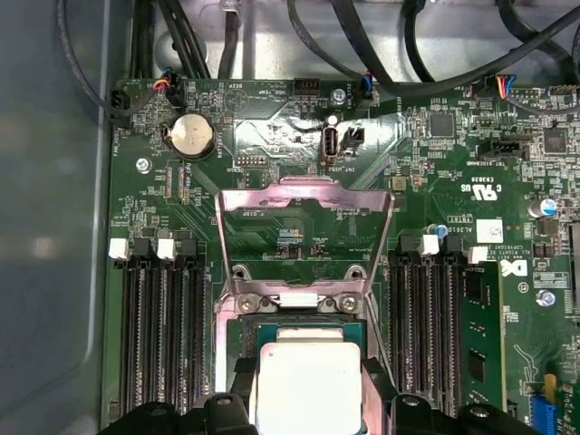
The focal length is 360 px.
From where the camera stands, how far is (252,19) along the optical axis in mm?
195

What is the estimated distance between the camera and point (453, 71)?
19.4 centimetres

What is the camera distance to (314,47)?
0.131 m

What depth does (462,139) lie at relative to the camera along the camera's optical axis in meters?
0.178

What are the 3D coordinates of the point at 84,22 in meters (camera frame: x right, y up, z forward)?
(-0.088, 0.086, 0.154)

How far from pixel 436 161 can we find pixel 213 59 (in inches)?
5.10

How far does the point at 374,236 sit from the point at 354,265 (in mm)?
17

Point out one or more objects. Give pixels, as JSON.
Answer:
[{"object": "load plate", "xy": [307, 194]}]

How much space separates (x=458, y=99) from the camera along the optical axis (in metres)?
0.180

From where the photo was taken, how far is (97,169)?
16.6 cm

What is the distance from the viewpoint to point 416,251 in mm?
161

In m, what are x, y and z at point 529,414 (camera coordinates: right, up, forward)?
(0.114, -0.091, 0.168)

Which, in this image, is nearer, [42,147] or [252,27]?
[42,147]

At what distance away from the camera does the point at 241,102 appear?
177mm

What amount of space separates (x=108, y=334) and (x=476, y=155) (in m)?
0.197

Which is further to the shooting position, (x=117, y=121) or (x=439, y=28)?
(x=439, y=28)

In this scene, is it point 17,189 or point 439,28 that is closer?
point 17,189

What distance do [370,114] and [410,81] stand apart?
0.036 metres
